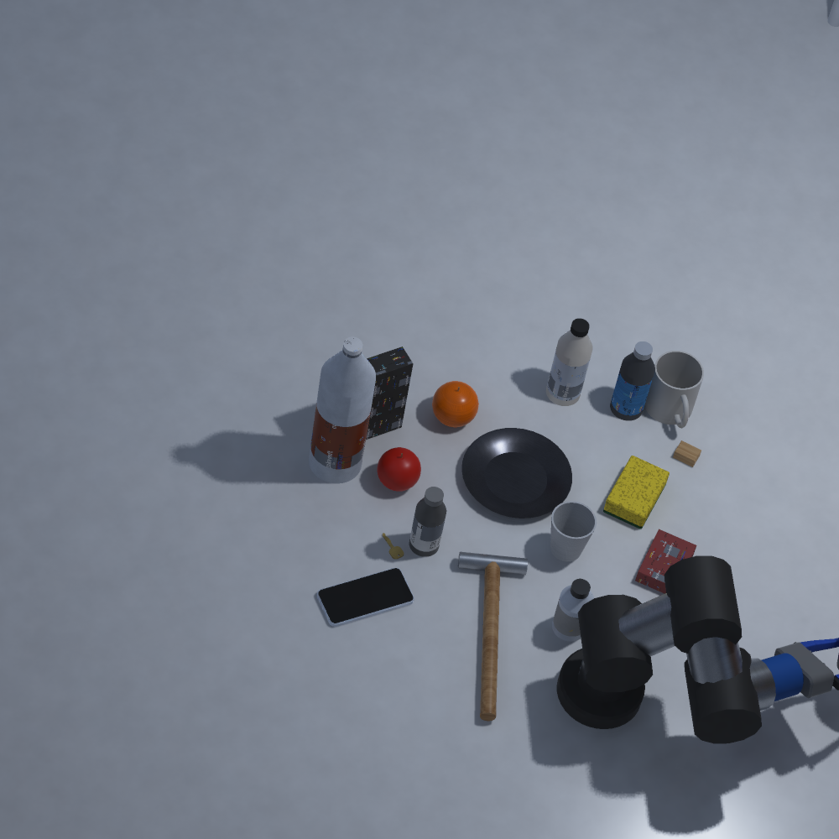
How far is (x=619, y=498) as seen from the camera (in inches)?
167.66

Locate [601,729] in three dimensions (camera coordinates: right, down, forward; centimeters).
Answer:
(28.2, 48.2, 402.9)

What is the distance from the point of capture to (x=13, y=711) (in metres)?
3.927

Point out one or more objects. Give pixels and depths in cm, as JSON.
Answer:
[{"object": "mug", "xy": [674, 388], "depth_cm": 433.4}, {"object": "plate", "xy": [517, 472], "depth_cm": 430.6}]

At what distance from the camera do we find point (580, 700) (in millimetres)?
4014

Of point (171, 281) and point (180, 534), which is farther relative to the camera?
point (171, 281)

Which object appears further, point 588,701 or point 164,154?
point 164,154

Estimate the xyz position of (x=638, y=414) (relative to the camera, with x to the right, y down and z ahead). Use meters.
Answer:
(0.372, -0.009, 4.400)

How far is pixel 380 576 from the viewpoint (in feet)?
13.594

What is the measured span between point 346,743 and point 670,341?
1.009 meters

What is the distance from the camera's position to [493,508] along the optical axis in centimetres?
424.1

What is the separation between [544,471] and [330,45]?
103.3 centimetres

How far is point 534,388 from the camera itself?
442.4cm

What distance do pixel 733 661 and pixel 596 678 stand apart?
210 millimetres

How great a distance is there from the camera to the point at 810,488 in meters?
4.361

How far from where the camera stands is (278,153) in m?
4.684

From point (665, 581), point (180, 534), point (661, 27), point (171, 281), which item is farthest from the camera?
point (661, 27)

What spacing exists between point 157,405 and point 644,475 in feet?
2.682
